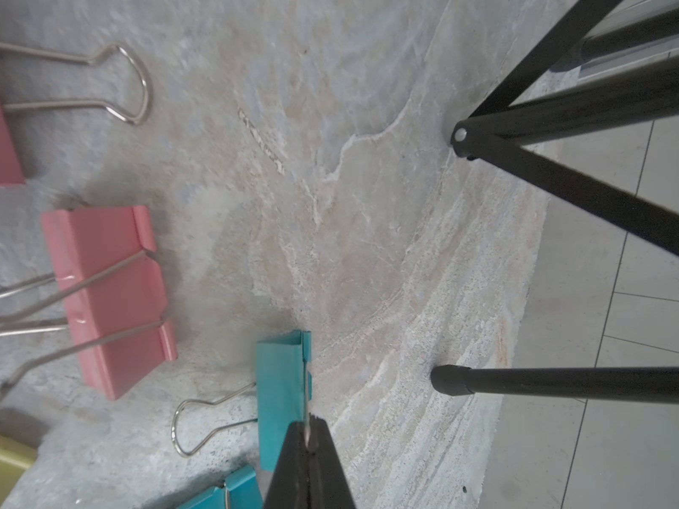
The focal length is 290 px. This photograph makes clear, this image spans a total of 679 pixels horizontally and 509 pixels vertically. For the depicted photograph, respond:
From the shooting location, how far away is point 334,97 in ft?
0.449

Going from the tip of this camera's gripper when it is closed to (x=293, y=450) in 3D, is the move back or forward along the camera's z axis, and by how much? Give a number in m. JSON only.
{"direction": "back", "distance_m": 0.018}

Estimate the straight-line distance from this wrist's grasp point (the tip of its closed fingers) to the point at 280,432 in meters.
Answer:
0.026

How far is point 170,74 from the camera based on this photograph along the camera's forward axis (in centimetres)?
9.4

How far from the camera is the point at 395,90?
0.161 meters

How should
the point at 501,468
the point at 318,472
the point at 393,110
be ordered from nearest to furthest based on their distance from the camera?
the point at 318,472 < the point at 393,110 < the point at 501,468

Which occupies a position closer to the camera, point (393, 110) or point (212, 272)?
point (212, 272)

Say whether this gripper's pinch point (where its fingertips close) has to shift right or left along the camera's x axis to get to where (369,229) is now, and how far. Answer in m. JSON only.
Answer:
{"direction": "right", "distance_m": 0.026}

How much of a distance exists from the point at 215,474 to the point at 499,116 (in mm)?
208

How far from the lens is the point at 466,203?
213 mm

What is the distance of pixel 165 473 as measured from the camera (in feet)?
0.333

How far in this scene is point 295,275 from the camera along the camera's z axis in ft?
0.431

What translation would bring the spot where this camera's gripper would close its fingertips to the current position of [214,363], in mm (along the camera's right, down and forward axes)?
(-41, -13, 19)

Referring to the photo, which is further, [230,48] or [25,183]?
[230,48]

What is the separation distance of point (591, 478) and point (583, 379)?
21.5cm

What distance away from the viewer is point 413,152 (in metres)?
0.174

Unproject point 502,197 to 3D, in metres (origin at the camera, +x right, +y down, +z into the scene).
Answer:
(0.125, -0.040, 0.243)

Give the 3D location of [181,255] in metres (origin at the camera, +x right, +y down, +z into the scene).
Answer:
(-0.059, 0.000, 0.100)

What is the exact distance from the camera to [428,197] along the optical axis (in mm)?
187

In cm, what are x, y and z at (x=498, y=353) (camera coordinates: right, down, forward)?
(14.0, 8.4, 26.9)

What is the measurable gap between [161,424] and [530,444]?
1.120 feet

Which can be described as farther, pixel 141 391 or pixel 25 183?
pixel 141 391

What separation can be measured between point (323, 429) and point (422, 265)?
0.127 meters

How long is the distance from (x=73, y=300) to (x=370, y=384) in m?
0.148

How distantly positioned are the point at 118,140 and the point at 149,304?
51 mm

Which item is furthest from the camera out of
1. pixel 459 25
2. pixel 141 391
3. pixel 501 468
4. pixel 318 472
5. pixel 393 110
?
pixel 501 468

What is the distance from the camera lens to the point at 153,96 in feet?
0.300
